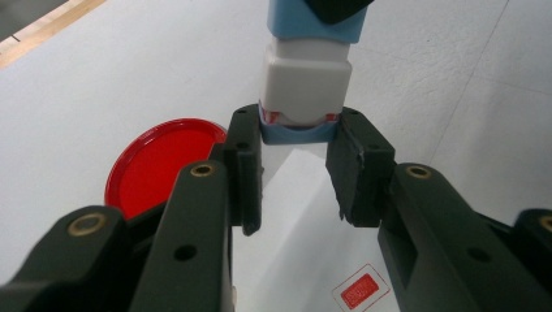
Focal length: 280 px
**the depth at the red sticker at x=359, y=290?**
Approx. 0.120 m.

**Give the depth of the loose white sheet at x=306, y=215 relative to the camera.**
Approx. 0.143 m.

**Could you work out the distance between the red sticker at x=359, y=290 and the loose white sheet at x=306, y=215?**
Approx. 0.041 m.

**Find the distance between the spot at pixel x=130, y=138 and the camera.**
Approx. 0.197 m.

**How far off is the spot at pixel x=96, y=177 from whoever took this picture?**
Approx. 0.183 m.

